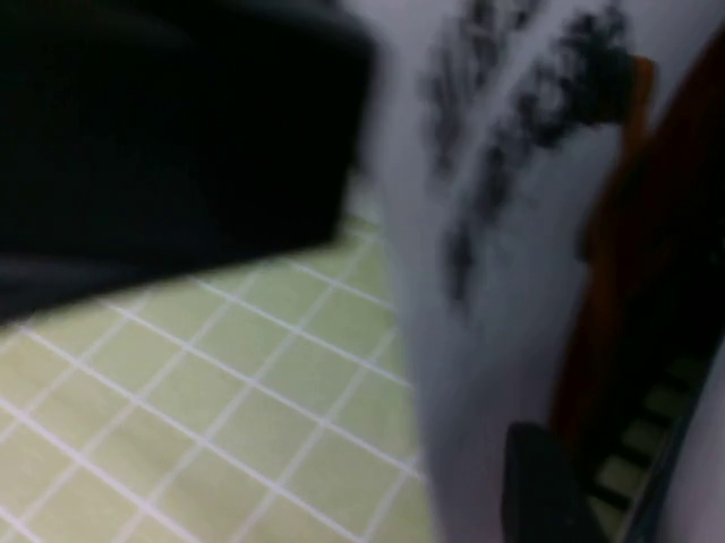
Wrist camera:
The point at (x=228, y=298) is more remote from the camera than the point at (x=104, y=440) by 6.2 cm.
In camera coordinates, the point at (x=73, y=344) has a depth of 43.4 cm.
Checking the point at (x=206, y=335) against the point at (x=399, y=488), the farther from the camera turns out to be the point at (x=206, y=335).
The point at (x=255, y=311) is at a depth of 43.6 cm.
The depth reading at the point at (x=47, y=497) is 36.5 cm.
